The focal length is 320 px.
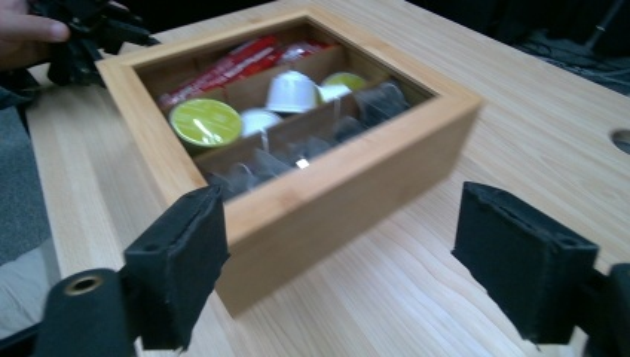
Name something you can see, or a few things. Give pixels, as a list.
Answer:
- tea box [297,159]

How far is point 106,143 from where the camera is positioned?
0.34 meters

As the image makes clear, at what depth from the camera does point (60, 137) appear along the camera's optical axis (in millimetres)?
343

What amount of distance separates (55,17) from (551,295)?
444mm

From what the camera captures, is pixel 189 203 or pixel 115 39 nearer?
pixel 189 203

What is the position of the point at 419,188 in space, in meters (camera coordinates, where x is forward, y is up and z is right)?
(0.278, -0.008, 0.091)

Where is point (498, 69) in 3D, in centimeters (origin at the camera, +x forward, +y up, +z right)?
(43.5, 14.8, 24.9)

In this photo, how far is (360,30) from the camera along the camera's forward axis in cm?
33.2

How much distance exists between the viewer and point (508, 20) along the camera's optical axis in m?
1.51

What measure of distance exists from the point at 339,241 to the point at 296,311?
5.9 centimetres

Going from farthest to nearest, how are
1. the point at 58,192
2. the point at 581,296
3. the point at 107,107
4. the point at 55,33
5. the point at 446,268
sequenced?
the point at 107,107 > the point at 55,33 > the point at 58,192 > the point at 446,268 > the point at 581,296

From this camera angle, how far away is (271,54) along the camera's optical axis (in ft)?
1.02

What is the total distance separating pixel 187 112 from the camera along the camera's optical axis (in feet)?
0.82

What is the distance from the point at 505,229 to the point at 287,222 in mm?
124

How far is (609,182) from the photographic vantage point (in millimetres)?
303

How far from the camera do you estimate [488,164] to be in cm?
31.8

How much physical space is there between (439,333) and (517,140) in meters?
0.23

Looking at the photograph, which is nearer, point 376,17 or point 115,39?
point 115,39
